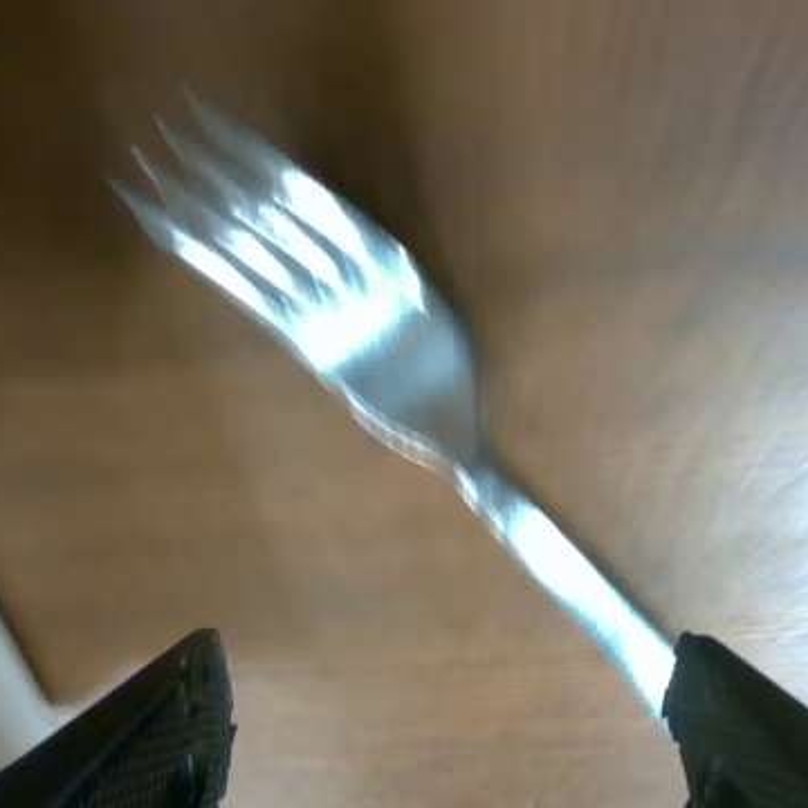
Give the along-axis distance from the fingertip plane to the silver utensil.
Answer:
0.053 meters
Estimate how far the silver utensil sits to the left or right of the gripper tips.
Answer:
0.022 meters to the left
